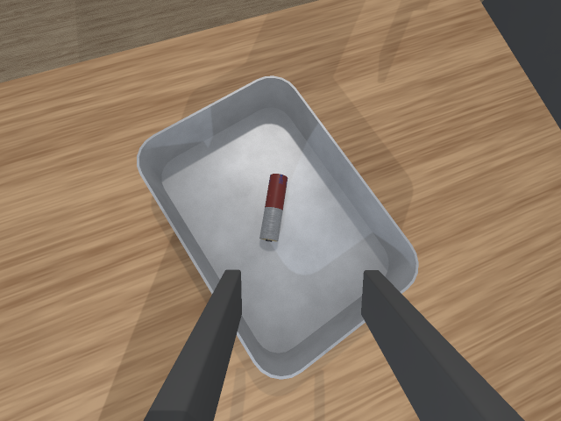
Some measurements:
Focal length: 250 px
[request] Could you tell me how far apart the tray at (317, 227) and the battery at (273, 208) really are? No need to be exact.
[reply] 52 mm
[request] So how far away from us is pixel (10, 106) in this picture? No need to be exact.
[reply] 259 mm
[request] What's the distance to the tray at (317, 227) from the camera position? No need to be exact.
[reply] 252 mm
